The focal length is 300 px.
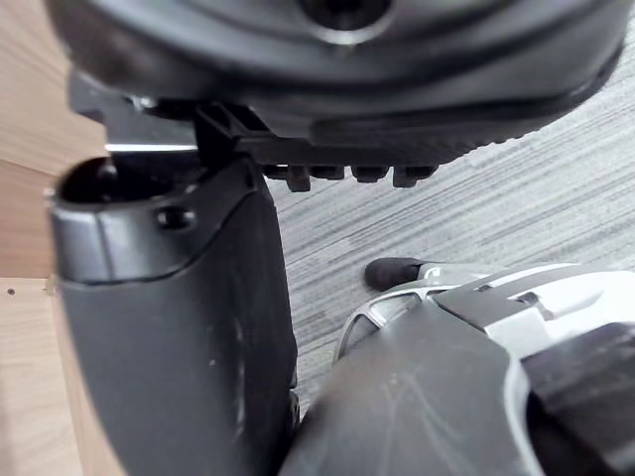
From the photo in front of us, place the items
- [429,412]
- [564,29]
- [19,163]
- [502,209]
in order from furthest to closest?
[502,209], [19,163], [429,412], [564,29]

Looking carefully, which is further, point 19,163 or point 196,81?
point 19,163

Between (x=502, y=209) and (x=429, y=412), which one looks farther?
(x=502, y=209)

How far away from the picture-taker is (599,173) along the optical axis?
1.607 ft

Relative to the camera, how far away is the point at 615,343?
0.06 m

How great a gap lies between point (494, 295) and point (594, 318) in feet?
0.08

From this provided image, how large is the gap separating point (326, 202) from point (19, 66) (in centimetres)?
45.8

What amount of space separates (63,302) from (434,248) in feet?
1.80

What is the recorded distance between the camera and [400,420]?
0.215 feet

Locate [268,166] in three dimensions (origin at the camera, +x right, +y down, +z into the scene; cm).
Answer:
(-1.7, -2.4, 9.4)

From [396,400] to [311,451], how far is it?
0.03 metres

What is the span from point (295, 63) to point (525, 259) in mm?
573

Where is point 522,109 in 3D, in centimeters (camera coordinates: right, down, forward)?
(3.5, -2.4, 5.3)

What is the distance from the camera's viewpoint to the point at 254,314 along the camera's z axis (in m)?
0.07

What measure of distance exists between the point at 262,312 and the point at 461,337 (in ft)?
0.17

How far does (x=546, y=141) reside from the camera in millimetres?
517

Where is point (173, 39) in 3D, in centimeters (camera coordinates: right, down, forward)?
(-2.1, -2.8, 4.1)

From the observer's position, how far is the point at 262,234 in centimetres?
6.8

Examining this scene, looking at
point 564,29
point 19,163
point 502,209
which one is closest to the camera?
point 564,29

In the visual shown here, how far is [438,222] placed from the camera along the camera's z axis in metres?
0.55

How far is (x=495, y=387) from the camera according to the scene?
0.06 m

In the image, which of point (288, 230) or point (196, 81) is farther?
point (288, 230)

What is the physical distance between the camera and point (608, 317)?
7.5cm
